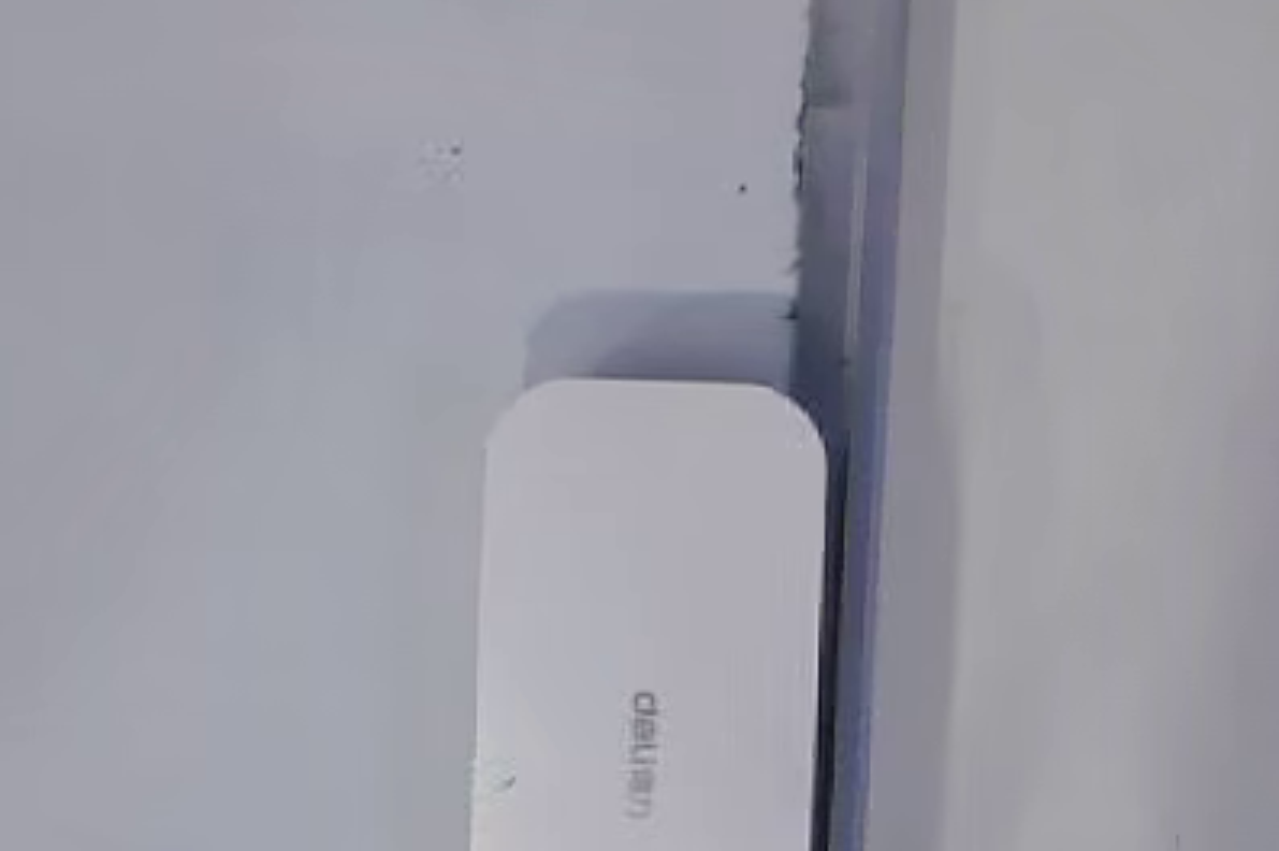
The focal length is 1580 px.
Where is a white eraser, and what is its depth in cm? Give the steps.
Location: (652, 510)
Opposite edges: (478, 733), (813, 746)
Size in the image = √((813 − 478)² + (746 − 733)²) = 335 px
Actual size ≈ 6.0 cm
Depth = focal length × actual size ÷ size in the image = 1580 × 6.0 ÷ 335 = 28.3 cm
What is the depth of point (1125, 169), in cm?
31.0
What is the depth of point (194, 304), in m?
0.31
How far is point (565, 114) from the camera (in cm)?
30.8
